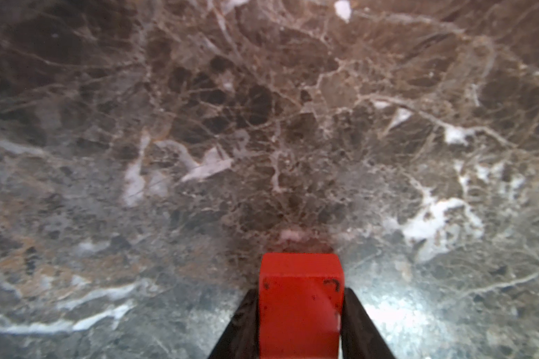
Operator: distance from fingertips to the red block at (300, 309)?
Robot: 0.6 inches
